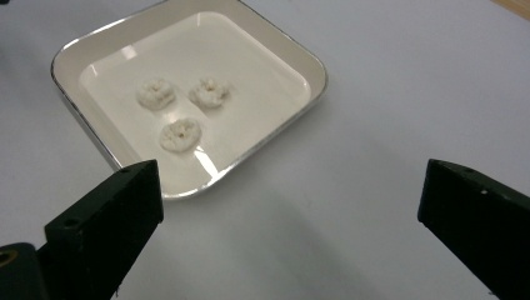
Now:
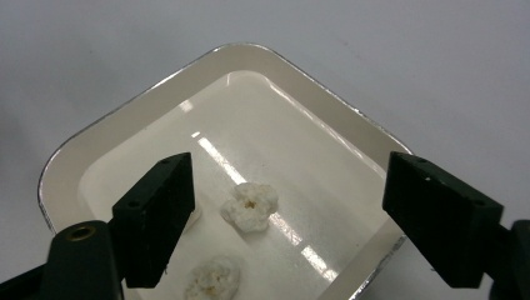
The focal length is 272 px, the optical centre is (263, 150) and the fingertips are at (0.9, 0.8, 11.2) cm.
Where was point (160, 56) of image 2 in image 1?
out of view
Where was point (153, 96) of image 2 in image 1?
[137, 20]
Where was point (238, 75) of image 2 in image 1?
[206, 15]
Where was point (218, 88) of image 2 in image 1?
[189, 23]
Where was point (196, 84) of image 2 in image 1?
[172, 17]
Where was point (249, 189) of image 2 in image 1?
[210, 79]
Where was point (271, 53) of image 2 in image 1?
out of view
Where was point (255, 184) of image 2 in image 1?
[214, 77]
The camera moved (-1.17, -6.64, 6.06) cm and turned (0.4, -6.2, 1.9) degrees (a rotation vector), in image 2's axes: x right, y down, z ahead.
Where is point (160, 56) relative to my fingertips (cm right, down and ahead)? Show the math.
Same point in image 1: out of view, so can't triangulate
Depth by eye ≈ 20.1 cm
Right of the camera = (x - centre x) * depth / focal length = (160 - 263) * 20.1 / 272 = -7.6 cm
Down from the camera = (y - centre y) * depth / focal length = (56 - 150) * 20.1 / 272 = -6.9 cm
Offset = (right, down, depth) - fingertips = (-7.6, -6.9, 20.1) - (0.9, 0.8, 11.2) = (-8.5, -7.7, 8.9) cm
Between the fingers? no
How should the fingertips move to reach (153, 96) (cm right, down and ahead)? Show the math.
Same point in image 1: (137, 20)
Lens distortion: small
With the camera's turn undone = (137, 20) rotated by (-0.4, 6.2, -1.9) degrees = (168, 31)
Disparity in y = 31 - 96 = -65 px
Pixels from centre = 31 - 150 = -119 px
Depth = (focal length * move down - pixels from centre * move ahead) / disparity = (272 * (-6.64) - (-119) * 6.06) / (-65) = (-1806.08 - (-721.14)) / (-65) = -1084.94 / (-65) = 16.7 cm
Right of the camera = (x - centre x) * depth / focal length = (153 - 263) * 16.7 / 272 = -6.8 cm
Down from the camera = (y - centre y) * depth / focal length = (96 - 150) * 16.7 / 272 = -3.3 cm
Offset = (right, down, depth) - fingertips = (-6.8, -3.3, 16.7) - (0.9, 0.8, 11.2) = (-7.7, -4.1, 5.5) cm
Between the fingers? no
